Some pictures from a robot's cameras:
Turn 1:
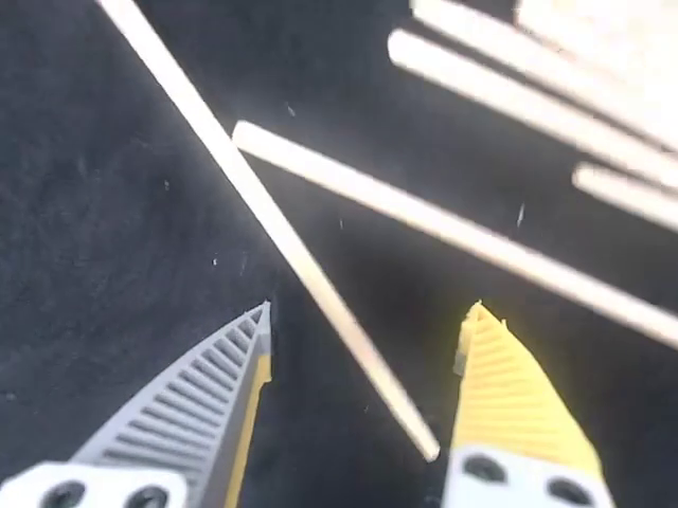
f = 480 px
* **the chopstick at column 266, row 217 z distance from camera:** 0.125 metres
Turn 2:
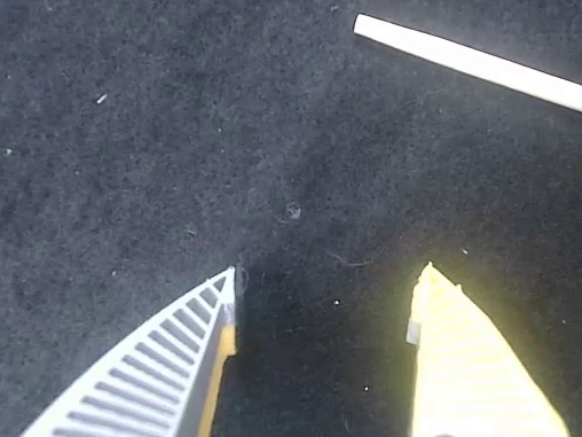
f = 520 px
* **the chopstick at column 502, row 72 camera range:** 0.109 metres
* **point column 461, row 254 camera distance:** 0.110 metres
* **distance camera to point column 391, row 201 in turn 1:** 0.125 metres
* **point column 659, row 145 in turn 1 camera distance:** 0.123 metres
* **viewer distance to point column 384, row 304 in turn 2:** 0.111 metres
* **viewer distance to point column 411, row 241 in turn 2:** 0.110 metres
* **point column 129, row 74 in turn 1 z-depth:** 0.112 metres
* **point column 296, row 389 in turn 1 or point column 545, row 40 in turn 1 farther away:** point column 296, row 389 in turn 1
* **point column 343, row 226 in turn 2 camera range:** 0.110 metres
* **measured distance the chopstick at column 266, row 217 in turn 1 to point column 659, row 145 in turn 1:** 0.103 metres
